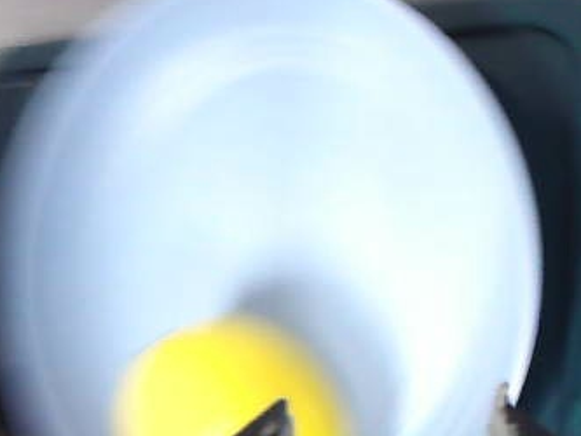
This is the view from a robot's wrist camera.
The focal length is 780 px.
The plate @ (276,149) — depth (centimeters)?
26.8 cm

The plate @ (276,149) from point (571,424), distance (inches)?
5.1 in

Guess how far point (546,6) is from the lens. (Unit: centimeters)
22.4 cm

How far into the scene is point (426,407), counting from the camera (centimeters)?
23.5 cm

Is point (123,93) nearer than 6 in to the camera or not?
no

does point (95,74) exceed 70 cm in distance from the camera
no

